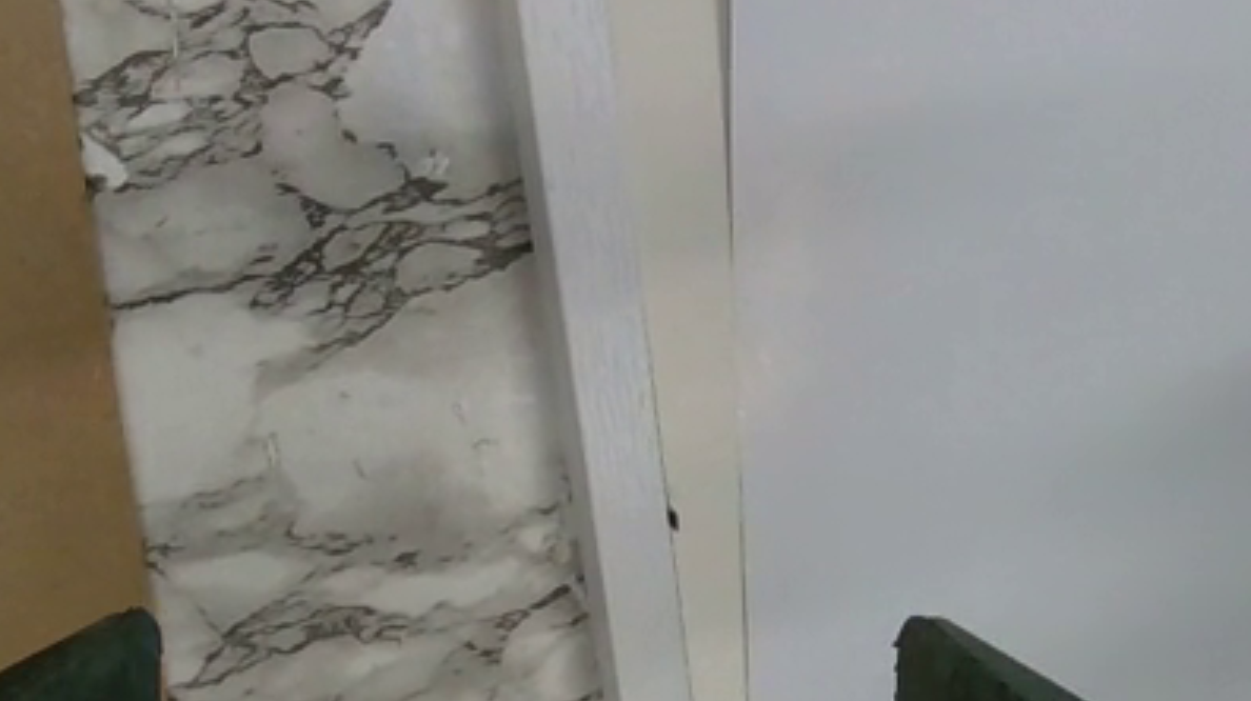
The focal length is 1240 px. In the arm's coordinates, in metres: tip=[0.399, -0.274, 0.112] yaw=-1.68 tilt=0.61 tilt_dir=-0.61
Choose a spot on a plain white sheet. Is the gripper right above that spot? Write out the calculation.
Plain white sheet: at (1157, 71)
Spot straight below the gripper: (388, 430)
Error right in the image ≈ 0.161 m
Error up in the image ≈ 0.064 m
Image right, in the arm's axes = (cos(yaw), sin(yaw)) = (cos(-1.68), sin(-1.68)) = (-0.109, -0.994)
Image up, in the arm's axes = (-sin(yaw), cos(yaw)) = (0.994, -0.109)
Move = error right × image right + error up × image up = 0.161 × (-0.109, -0.994) + 0.064 × (0.994, -0.109) = (0.046, -0.167) m
Target = tip + move = (0.399, -0.274) + (0.046, -0.167) = (0.445, -0.441) m
Distance to move = √(0.046² + (-0.167)²) = 0.173 m
Lined up (within 0.02 m)? 0.173 ≥ 0.02, so no
